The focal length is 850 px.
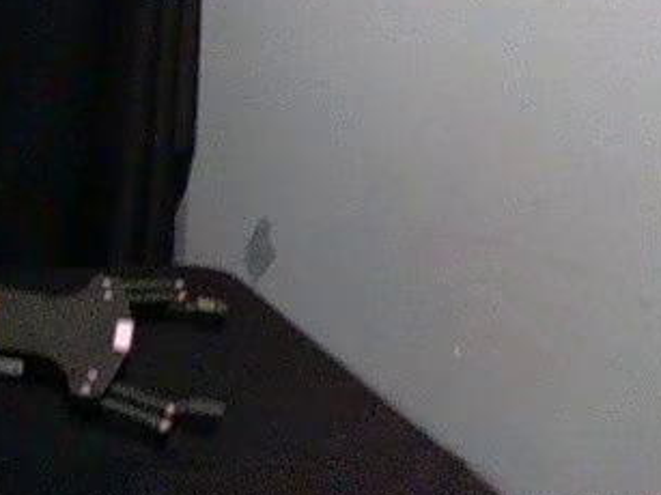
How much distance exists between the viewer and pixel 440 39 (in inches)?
25.75

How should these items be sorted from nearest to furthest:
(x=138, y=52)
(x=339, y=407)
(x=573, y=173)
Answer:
(x=573, y=173) < (x=339, y=407) < (x=138, y=52)

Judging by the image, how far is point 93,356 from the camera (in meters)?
0.428

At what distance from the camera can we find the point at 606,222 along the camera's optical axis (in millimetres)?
521

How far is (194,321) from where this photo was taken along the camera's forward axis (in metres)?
0.488

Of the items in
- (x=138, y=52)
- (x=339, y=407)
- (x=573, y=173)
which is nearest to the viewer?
(x=573, y=173)

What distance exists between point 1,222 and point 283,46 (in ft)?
1.407

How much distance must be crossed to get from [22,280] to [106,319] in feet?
1.469

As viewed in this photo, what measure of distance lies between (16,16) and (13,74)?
0.210 feet

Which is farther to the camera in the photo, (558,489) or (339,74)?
(339,74)

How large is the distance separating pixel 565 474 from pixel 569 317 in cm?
10.5

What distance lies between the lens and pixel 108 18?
40.54 inches

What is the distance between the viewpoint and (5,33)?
981 millimetres

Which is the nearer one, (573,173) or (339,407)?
(573,173)

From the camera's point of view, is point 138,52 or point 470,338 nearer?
point 470,338

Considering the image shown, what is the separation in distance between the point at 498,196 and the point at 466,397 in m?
0.153

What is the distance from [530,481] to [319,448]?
0.155 meters

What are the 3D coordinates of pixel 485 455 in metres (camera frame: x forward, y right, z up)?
(0.615, 0.115, -0.154)

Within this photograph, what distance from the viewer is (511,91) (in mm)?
591

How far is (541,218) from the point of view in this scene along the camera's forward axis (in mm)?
568

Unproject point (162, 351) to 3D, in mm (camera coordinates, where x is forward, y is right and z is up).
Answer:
(745, -147, -93)

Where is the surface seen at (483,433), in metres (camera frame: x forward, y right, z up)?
(0.617, 0.114, -0.139)

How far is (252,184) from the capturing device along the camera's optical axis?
927 millimetres
